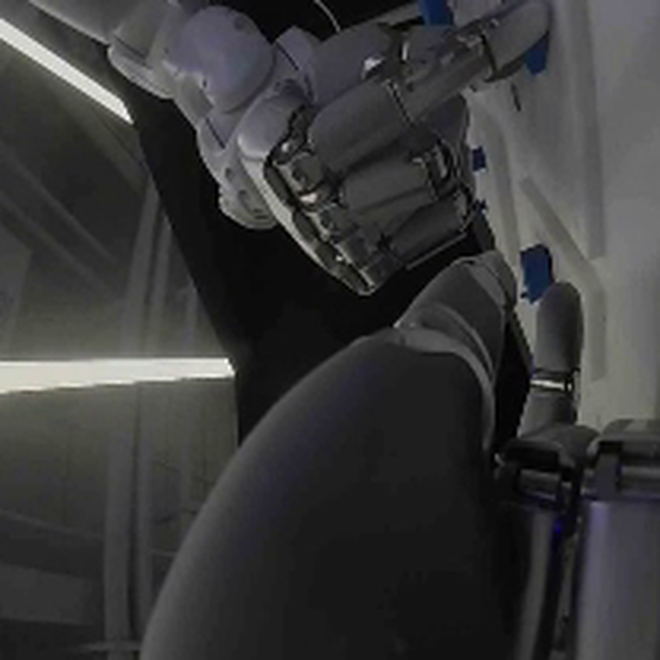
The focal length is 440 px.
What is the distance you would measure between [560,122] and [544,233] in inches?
3.32

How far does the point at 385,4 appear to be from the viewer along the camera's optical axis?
3.914 feet

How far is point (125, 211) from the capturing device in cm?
264.9

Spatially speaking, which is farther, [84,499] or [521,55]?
[84,499]

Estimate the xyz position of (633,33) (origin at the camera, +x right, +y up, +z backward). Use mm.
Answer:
(80, 71, -91)

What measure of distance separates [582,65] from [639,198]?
44 millimetres

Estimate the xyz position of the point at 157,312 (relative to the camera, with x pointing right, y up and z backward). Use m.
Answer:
(-1.032, 0.095, -2.526)

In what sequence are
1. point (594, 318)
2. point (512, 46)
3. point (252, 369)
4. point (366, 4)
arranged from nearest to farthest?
point (512, 46)
point (594, 318)
point (366, 4)
point (252, 369)

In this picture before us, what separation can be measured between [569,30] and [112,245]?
282.1 centimetres

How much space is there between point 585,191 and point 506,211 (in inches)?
7.88

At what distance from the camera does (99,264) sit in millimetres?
2444

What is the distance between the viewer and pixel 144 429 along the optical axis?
221.3 centimetres

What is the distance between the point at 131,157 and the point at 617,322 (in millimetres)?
3110

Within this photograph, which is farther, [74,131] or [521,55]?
[74,131]

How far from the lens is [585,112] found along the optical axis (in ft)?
0.437

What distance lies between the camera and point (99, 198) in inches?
98.45

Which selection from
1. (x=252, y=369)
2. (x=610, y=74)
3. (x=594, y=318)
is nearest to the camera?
(x=610, y=74)

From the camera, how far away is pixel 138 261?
2.501 meters

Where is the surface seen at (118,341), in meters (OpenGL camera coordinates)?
(-1.234, -0.031, -2.423)

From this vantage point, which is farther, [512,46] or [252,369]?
[252,369]

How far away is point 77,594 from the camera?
1849 millimetres

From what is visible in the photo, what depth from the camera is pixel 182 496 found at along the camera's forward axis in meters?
2.309

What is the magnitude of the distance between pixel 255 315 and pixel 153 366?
1.984 ft
